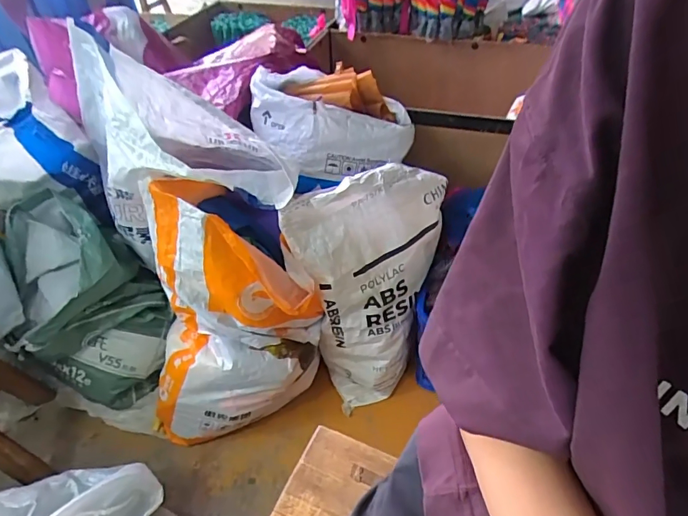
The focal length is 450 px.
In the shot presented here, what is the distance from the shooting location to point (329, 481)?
512mm

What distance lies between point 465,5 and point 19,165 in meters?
1.364

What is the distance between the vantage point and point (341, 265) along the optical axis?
3.168 ft

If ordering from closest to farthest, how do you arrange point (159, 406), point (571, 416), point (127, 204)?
point (571, 416), point (127, 204), point (159, 406)

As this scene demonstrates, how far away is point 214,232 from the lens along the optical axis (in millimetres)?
828

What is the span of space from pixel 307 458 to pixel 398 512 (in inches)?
8.09

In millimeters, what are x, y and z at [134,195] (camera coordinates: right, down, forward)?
(-444, -132, 958)

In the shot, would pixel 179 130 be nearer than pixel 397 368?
Yes

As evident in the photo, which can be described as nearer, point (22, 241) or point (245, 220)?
point (245, 220)

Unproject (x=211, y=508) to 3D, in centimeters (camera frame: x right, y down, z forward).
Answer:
(-30.7, 58.1, 104.9)

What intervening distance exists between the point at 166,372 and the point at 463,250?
0.987 metres

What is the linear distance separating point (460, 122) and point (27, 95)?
3.375ft

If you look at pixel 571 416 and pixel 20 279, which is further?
pixel 20 279

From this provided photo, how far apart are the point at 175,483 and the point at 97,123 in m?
0.883

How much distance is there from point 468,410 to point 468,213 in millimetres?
941

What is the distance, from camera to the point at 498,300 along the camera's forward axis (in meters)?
0.257

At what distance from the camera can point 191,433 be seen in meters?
1.116

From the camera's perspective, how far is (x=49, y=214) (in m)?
1.132

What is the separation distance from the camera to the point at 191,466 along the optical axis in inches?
44.30

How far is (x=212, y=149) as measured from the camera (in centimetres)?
115.0

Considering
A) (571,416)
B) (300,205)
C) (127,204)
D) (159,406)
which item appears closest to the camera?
(571,416)

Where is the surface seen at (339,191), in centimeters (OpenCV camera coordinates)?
(-1.0, -13.7, 93.0)

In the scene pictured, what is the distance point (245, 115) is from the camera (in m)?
1.181
